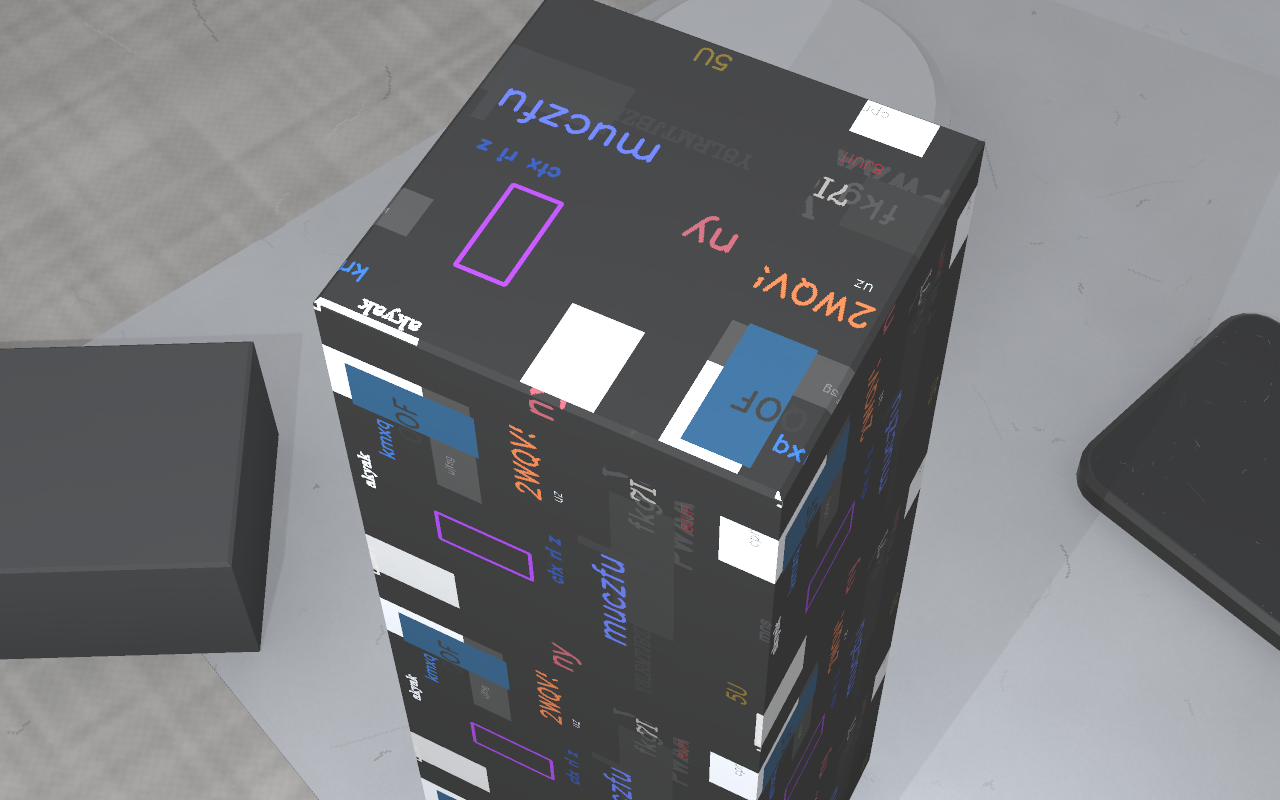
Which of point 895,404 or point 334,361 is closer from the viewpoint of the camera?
point 334,361

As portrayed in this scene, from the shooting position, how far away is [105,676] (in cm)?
45.5

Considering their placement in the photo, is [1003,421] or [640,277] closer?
[640,277]

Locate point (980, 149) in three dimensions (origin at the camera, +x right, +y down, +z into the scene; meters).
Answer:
(0.046, -0.034, 0.280)

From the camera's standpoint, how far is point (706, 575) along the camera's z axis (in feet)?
0.89

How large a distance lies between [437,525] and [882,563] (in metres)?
0.08

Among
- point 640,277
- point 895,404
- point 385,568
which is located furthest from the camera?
point 385,568

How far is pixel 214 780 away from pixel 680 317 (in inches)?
8.70

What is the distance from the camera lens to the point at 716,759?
31.4 centimetres

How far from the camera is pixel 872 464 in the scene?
0.976ft

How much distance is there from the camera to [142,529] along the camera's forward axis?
1.412 ft

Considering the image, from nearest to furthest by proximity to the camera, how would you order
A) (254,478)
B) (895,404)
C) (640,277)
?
(640,277)
(895,404)
(254,478)

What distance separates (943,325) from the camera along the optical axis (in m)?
0.31

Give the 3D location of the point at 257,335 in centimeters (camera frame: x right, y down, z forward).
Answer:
(-9.3, -1.6, 50.7)

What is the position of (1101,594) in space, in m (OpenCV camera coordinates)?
(0.103, 0.043, 0.463)

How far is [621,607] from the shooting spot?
0.29 metres

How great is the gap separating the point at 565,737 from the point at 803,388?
4.03 inches

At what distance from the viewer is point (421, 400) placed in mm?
272

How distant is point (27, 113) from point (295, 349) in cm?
11.2

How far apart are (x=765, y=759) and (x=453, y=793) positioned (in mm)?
90

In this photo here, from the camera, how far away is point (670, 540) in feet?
0.88

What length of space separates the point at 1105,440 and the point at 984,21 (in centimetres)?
14.4

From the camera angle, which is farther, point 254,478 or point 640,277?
point 254,478
